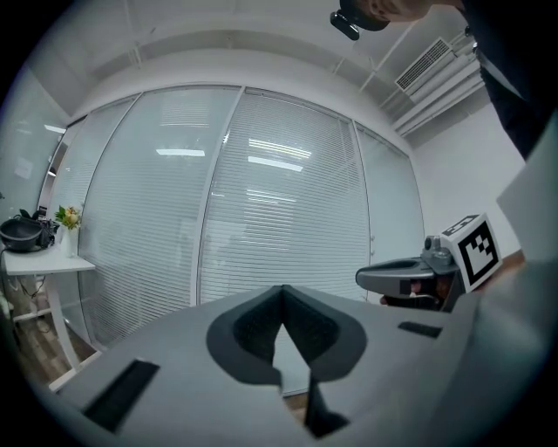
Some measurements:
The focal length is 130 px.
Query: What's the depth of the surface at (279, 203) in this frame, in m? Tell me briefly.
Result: Around 0.646 meters.
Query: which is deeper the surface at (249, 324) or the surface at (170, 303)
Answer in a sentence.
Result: The surface at (170, 303) is the farther one.
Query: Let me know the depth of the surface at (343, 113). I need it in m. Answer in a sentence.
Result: It's about 0.859 meters away.
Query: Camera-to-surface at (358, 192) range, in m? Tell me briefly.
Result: Looks like 0.793 meters.
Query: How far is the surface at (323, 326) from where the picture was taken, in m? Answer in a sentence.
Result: The depth is 0.063 meters.
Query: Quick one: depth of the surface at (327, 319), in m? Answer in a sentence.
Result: I'd estimate 0.061 meters.
